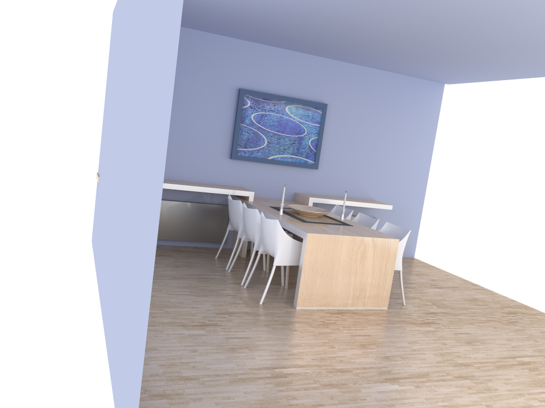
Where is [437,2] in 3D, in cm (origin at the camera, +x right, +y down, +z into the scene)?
(125, -153, 386)

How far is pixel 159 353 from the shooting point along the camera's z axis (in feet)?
11.2

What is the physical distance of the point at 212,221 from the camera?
6.64m

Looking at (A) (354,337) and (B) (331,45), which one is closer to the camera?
(A) (354,337)

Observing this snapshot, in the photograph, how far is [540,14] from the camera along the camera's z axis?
12.5 feet

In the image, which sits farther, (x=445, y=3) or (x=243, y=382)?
(x=445, y=3)

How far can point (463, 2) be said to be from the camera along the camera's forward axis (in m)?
3.79

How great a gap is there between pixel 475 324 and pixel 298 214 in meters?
2.15

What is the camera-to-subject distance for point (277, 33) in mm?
5805

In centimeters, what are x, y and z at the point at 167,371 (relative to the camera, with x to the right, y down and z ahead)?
(-65, 104, 317)

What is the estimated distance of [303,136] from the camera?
22.7ft

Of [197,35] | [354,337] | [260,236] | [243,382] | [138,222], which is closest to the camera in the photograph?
[138,222]

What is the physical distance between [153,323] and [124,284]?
131cm

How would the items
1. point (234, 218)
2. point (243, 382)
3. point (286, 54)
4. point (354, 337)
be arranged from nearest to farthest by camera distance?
point (243, 382) < point (354, 337) < point (234, 218) < point (286, 54)

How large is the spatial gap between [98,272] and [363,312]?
2497mm

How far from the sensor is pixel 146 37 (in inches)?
106

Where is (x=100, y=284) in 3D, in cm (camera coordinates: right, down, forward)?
(-146, 68, 436)

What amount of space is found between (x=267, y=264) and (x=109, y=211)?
7.45ft

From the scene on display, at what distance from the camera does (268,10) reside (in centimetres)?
482

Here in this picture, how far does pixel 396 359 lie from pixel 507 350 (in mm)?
1198

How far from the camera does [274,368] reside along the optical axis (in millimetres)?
3407

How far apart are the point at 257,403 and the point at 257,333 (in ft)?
3.51

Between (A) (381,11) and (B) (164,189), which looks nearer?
(A) (381,11)
